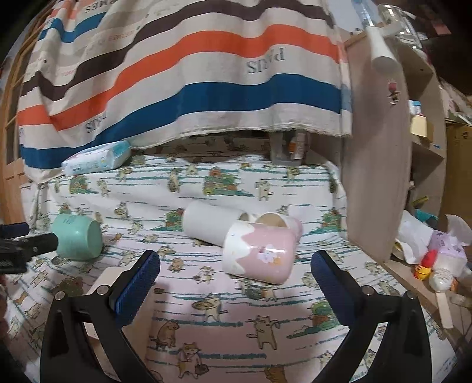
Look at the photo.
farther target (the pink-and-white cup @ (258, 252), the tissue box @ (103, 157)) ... tissue box
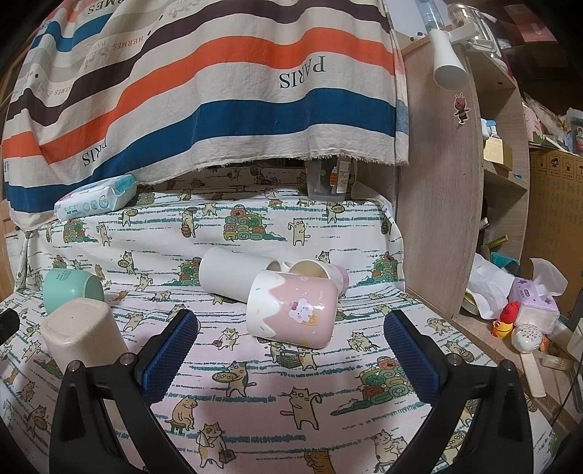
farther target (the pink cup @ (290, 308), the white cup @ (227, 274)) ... white cup
